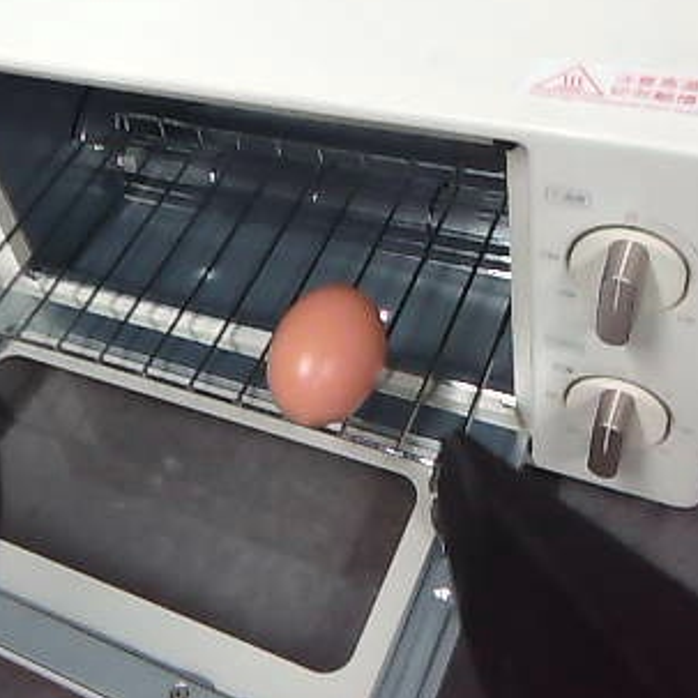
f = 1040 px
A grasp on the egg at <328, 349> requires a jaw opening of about 4 cm.
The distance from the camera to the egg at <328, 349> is 40 cm.
